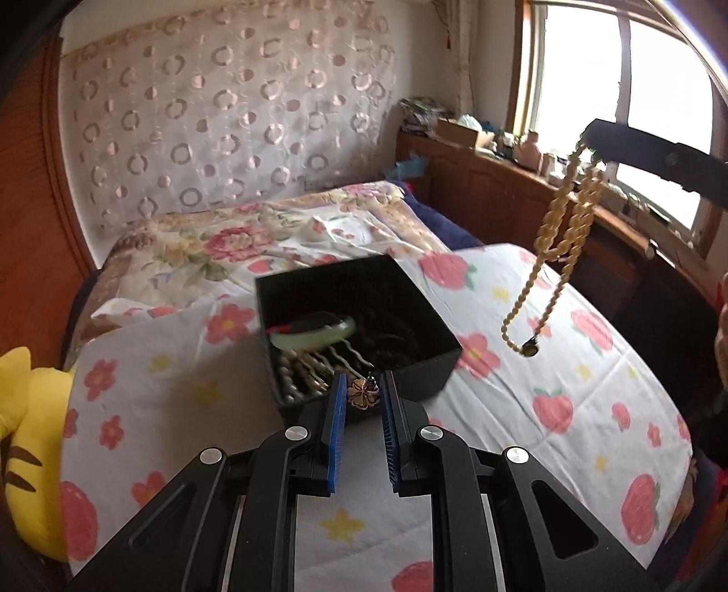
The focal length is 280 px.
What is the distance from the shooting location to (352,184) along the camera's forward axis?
1995 millimetres

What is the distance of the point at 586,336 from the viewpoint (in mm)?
273

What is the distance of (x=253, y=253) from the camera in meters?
0.85

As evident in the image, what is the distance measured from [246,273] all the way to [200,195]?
129.0 centimetres

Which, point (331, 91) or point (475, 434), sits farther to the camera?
point (331, 91)

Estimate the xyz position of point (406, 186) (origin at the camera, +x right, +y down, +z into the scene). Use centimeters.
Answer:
(22.8, -64.5, 136.2)

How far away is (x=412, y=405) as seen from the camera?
0.09 metres

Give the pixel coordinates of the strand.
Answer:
[552,255]

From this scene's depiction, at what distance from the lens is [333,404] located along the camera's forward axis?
9.3cm

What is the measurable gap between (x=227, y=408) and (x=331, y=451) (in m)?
0.16

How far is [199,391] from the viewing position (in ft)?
0.67

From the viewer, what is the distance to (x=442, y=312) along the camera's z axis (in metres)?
0.29

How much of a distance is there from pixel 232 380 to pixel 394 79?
7.351ft

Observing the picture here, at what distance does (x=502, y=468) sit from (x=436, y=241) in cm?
99.1

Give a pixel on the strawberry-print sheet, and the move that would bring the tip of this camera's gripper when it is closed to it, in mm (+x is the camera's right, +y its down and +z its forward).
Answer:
[568, 373], offset (217, 32, 102)

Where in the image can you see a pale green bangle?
(313, 334)

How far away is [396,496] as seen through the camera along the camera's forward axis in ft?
0.51

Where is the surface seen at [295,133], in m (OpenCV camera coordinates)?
(-0.466, -1.197, 1.594)

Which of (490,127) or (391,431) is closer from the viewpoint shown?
(391,431)

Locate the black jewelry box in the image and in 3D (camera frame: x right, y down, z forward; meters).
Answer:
(423, 314), at (0.048, 0.004, 0.219)

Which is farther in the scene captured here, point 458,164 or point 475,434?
point 458,164

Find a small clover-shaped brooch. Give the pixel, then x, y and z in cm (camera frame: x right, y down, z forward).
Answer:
(362, 393), at (0.0, 3.7, 12.2)
